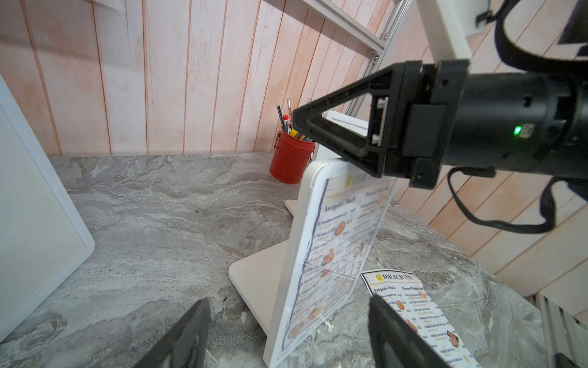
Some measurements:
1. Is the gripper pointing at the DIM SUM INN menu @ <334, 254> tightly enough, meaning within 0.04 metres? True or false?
false
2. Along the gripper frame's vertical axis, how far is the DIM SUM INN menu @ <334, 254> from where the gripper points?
down 0.060 metres
